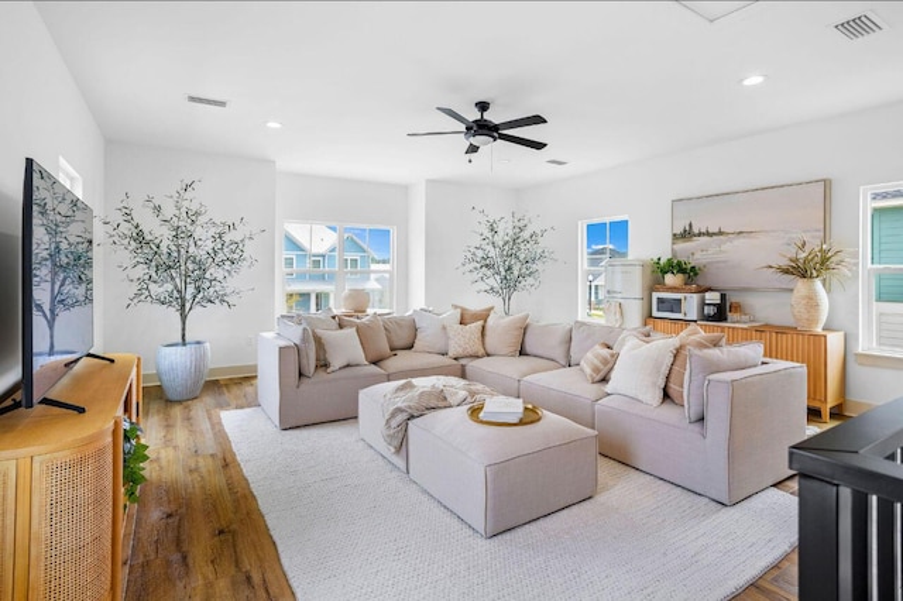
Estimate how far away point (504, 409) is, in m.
2.647
